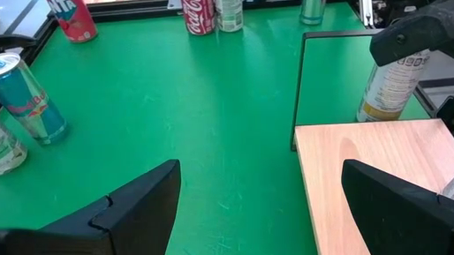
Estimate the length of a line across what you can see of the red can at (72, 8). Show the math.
Real size ≈ 6.5 cm
Edge pixels: (56, 17), (84, 2)
Size in pixels = √((84 − 56)² + (17 − 2)²) = 32 px
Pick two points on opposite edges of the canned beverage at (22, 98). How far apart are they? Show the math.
Real size ≈ 5.3 cm
Edge pixels: (9, 111), (39, 84)
Size in pixels = √((39 − 9)² + (111 − 84)²) = 40 px
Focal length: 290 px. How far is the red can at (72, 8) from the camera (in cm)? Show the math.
Depth = focal length × real size ÷ size in pixels = 290 × 6.5 ÷ 32 = 58.9 cm
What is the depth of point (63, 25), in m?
0.609
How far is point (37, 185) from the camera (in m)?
0.388
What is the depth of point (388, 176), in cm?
8.8
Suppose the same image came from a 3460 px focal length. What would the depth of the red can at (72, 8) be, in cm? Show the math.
Depth = focal length × real size ÷ size in pixels = 3460 × 6.5 ÷ 32 = 702.8 cm
